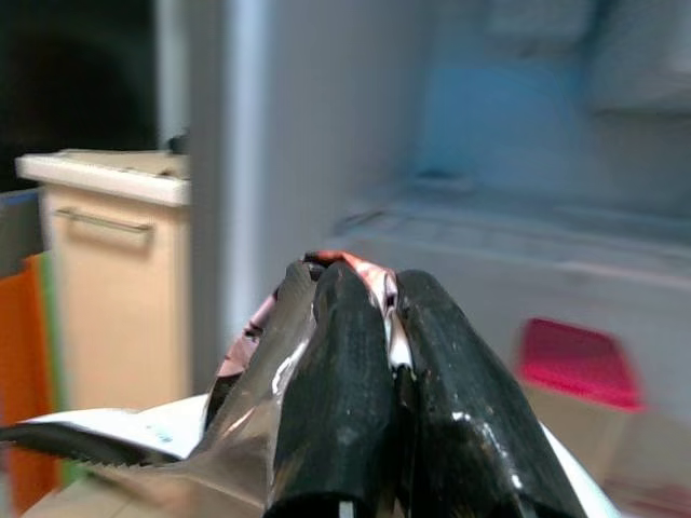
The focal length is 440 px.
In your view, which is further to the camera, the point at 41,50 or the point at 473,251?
the point at 41,50

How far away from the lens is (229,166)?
183 mm

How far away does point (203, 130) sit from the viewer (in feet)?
0.591

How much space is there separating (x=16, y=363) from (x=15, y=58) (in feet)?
1.994

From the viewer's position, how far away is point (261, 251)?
0.662 ft

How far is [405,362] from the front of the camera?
67 mm

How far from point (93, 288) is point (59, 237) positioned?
12.5cm

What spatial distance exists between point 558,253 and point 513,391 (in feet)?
0.836

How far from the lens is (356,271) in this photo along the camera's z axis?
0.093 meters

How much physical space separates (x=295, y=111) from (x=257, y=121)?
28 millimetres

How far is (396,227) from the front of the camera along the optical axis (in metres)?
0.300

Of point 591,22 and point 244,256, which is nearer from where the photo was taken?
point 244,256

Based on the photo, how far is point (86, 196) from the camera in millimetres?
830

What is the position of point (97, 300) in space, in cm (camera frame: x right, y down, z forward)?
(-50.1, 9.2, 87.5)

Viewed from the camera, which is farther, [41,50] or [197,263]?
[41,50]

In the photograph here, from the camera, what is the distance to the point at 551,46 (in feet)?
1.361

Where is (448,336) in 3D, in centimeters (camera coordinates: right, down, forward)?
(1.6, 1.2, 6.6)
